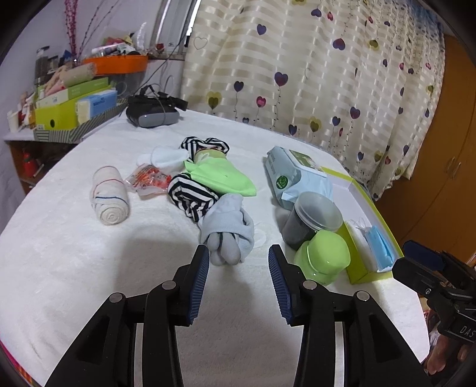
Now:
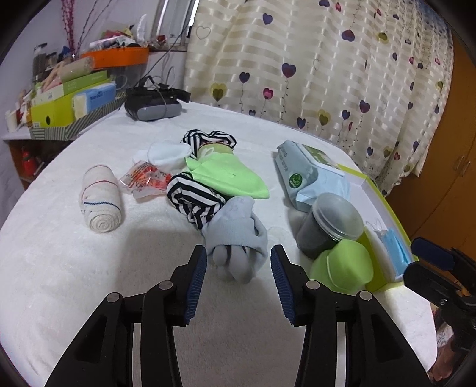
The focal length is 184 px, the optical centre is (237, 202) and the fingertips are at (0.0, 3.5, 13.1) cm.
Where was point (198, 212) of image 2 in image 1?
[195, 206]
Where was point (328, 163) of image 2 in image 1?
[312, 166]
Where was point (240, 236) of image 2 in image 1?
[230, 225]
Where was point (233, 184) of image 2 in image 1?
[226, 183]
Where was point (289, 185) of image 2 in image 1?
[276, 186]
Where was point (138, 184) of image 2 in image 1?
[142, 184]
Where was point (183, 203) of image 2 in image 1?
[182, 200]
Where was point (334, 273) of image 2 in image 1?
[313, 260]
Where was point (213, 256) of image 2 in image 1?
[207, 243]
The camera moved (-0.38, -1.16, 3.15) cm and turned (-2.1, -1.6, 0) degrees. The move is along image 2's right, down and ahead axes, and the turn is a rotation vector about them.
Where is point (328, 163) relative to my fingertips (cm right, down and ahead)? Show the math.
In image 1: (312, 166)
Lens distortion: too large to triangulate
Depth by eye ≈ 24.9 cm
Right of the camera ≈ 13.8 cm
Down from the camera ≈ -5.9 cm
Offset = (right, down, depth) - fingertips = (13.8, -5.9, 24.9) - (0.0, 3.5, 13.1) = (13.8, -9.4, 11.8) cm
Between the fingers? no
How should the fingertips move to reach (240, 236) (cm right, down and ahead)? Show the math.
In image 1: (230, 225)
Lens distortion: small
Without the rotation = (230, 225) rotated by (2.1, 1.6, 0) degrees = (235, 218)
Disparity in y = 218 - 236 = -18 px
Pixels from centre = 218 - 202 = 16 px
Depth = (focal length * move down - pixels from centre * move ahead) / disparity = (184 * (-1.16) - 16 * 3.15) / (-18) = (-213.44 - 50.4) / (-18) = -263.84 / (-18) = 14.7 cm
Right of the camera = (x - centre x) * depth / focal length = (240 - 237) * 14.7 / 184 = 0.2 cm
Down from the camera = (y - centre y) * depth / focal length = (236 - 202) * 14.7 / 184 = 2.7 cm
Offset = (right, down, depth) - fingertips = (0.2, 2.7, 14.7) - (0.0, 3.5, 13.1) = (0.2, -0.8, 1.6) cm
Between the fingers? no
